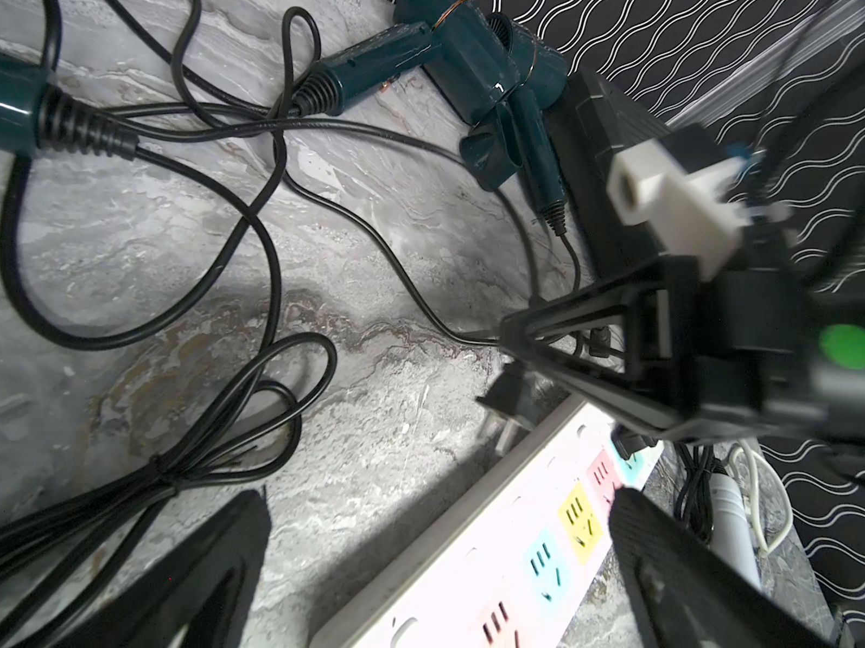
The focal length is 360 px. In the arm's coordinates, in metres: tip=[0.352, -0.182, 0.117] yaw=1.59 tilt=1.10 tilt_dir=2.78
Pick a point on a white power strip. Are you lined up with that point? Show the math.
White power strip: pixel (490, 578)
Where the gripper would land if lowered straight down: (308, 516)
Gap right in the picture: about 0.086 m
Gap up in the picture: about -0.026 m
Picture right, in the arm's axes = (cos(yaw), sin(yaw)) = (cos(1.59), sin(1.59)) = (-0.019, 1.000)
Picture up, in the arm's axes = (-sin(yaw), cos(yaw)) = (-1.000, -0.019)
Move = gap right * picture right + gap up * picture up = 0.086 * (-0.019, 1.000) + (-0.026) * (-1.000, -0.019) = (0.024, 0.086) m
Target = tip + move = (0.352, -0.182) + (0.024, 0.086) = (0.376, -0.096) m
Distance to move = sqrt(0.024^2 + 0.086^2) = 0.089 m
Lined up (within 0.02 m)? 0.089 >= 0.02, so no
